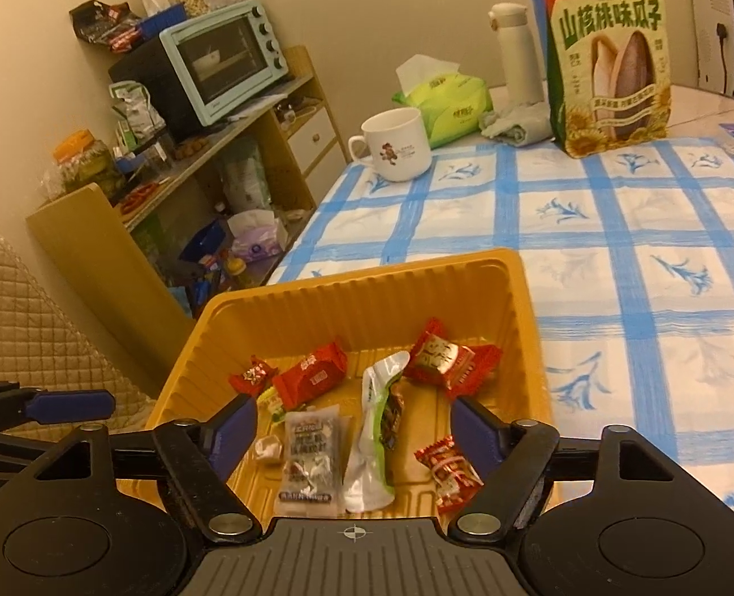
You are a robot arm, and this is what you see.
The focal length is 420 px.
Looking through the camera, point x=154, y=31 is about 0.842m away.
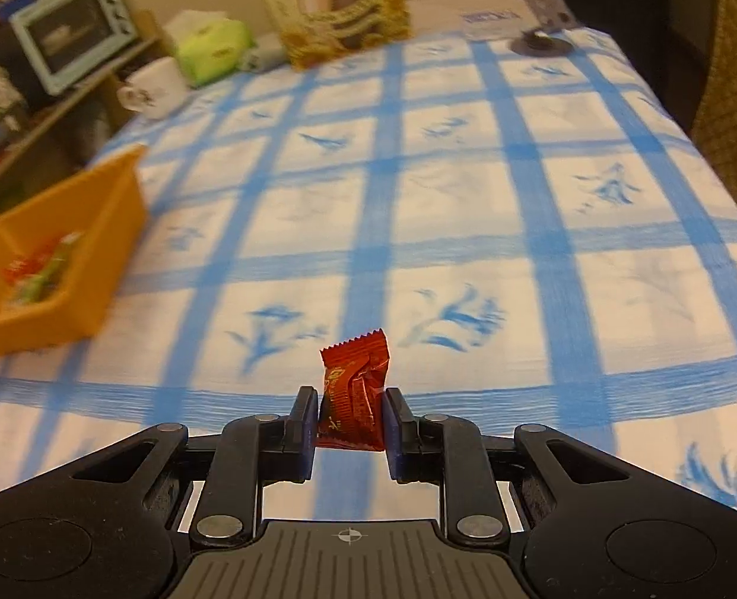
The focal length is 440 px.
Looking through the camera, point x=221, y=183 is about 0.419m away.
